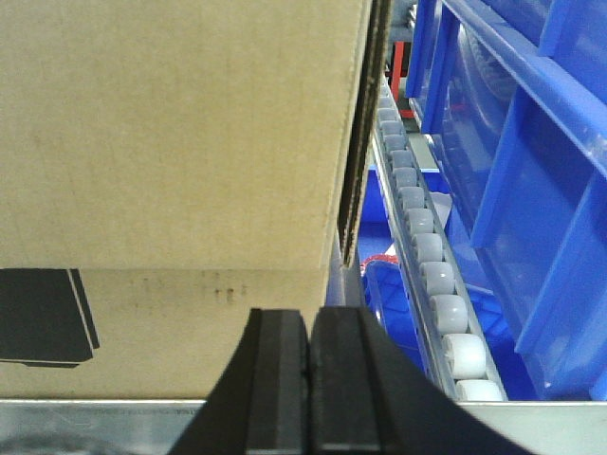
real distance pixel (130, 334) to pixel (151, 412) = 61mm
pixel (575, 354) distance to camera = 279mm
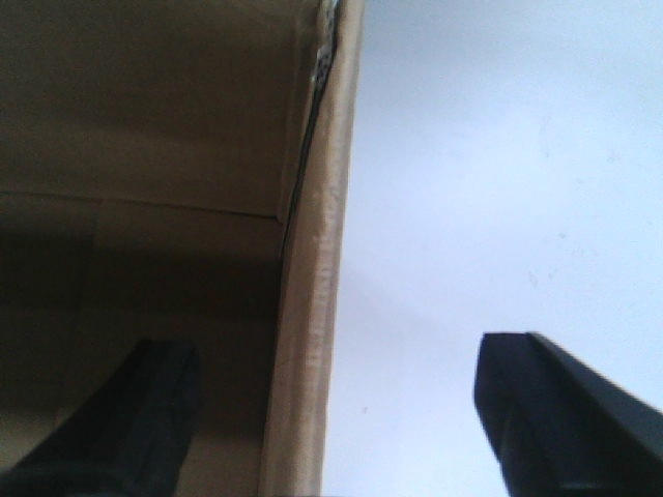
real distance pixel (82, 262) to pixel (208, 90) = 219mm
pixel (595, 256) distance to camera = 424mm
